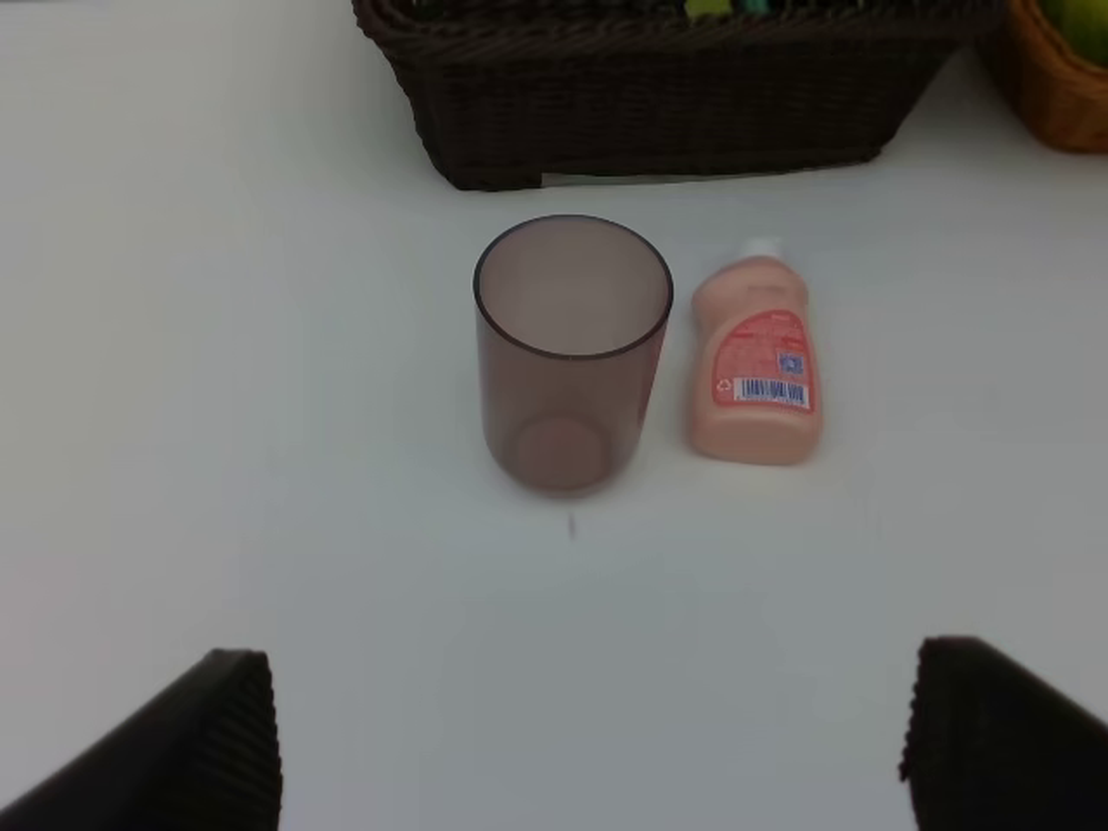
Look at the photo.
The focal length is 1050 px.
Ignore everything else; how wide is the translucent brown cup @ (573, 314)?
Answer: 2.4 in
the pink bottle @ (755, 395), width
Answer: 1.9 in
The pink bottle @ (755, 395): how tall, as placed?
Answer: 1.2 in
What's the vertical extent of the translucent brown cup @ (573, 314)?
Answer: 3.8 in
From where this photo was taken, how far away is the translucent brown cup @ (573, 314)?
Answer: 14.7 in
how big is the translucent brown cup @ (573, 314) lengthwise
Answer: 4.3 in
